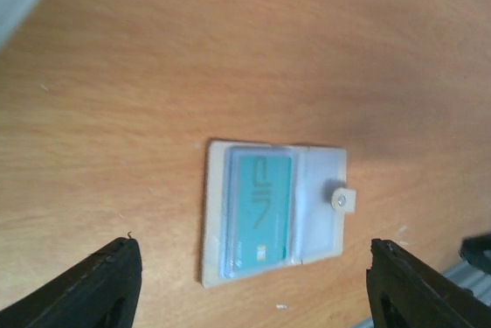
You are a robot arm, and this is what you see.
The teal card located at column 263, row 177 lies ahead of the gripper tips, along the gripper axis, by 15 centimetres.
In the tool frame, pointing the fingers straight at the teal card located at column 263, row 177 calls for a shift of 1 centimetre right and 7 centimetres down.
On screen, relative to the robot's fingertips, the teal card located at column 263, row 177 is higher.
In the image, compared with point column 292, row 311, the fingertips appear higher.
